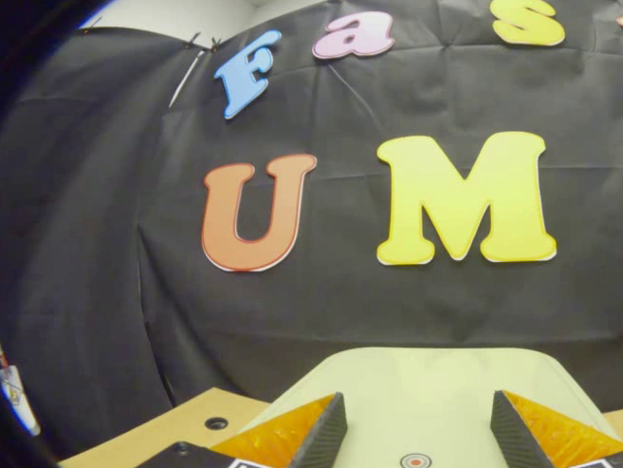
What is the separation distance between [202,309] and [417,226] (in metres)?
0.58

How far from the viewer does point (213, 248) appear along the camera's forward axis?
74.5 centimetres

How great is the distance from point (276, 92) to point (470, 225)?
2.143 feet

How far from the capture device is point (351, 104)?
2.200 feet

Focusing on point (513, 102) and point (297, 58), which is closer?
point (513, 102)

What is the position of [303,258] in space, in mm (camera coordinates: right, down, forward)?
(-17, 59, 651)

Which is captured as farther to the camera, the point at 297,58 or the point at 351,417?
the point at 297,58

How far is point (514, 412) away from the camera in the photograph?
89 millimetres

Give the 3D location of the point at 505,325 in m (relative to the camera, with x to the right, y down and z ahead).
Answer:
(0.349, 0.190, 0.448)

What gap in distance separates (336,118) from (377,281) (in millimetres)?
443

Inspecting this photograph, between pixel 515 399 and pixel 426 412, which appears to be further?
pixel 426 412

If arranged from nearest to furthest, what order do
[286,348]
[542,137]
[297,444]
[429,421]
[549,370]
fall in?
[297,444], [429,421], [549,370], [542,137], [286,348]

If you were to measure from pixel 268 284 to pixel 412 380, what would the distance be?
0.51 m

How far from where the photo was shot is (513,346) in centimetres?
43.1

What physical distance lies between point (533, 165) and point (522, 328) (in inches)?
14.46

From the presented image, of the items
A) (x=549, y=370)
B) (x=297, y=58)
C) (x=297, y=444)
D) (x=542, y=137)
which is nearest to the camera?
(x=297, y=444)

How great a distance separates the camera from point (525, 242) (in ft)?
1.48

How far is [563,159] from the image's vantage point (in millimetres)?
419

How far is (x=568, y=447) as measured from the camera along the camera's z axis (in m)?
0.05

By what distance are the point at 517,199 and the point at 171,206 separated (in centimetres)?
88.3

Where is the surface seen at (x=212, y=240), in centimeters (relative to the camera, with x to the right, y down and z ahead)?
(-25.8, 1.2, 75.0)

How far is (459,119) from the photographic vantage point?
54.6 cm

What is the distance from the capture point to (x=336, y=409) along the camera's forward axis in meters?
0.13
